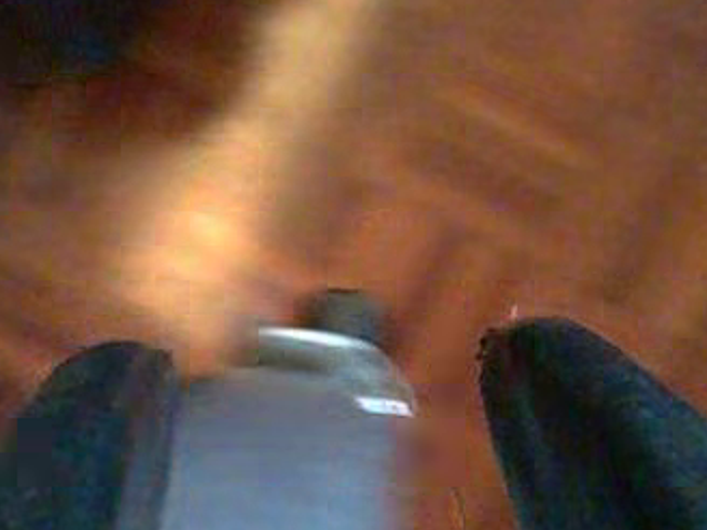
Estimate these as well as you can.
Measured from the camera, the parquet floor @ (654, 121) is 0.65 metres away.
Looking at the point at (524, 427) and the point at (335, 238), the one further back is the point at (335, 238).
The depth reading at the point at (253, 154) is 0.64 metres.
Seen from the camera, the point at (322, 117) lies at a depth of 0.64 metres.
